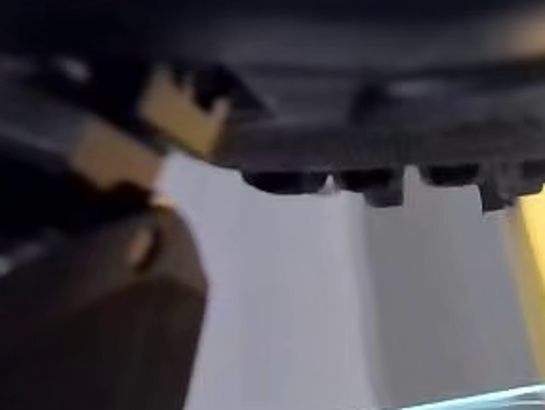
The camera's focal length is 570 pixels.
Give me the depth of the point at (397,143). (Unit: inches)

approx. 3.0 inches

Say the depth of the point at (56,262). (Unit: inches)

approx. 2.0 inches

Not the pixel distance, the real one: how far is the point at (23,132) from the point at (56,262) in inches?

approx. 0.5 inches

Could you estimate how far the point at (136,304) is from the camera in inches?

approx. 2.3 inches

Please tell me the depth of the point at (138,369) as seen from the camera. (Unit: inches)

approx. 2.4 inches

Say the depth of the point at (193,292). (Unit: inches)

approx. 2.7 inches

